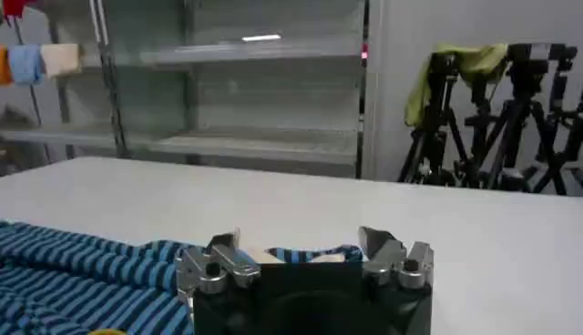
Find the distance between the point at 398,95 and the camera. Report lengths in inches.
Its depth is about 55.6 inches.

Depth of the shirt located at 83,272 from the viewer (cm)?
32.2 centimeters, roughly.

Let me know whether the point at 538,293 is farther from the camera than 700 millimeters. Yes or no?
no

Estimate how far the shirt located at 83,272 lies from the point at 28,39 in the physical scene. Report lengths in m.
2.244 meters

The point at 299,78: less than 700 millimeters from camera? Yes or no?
no

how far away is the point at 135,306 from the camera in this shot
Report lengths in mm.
The point at 135,306 sits about 276 millimeters away.

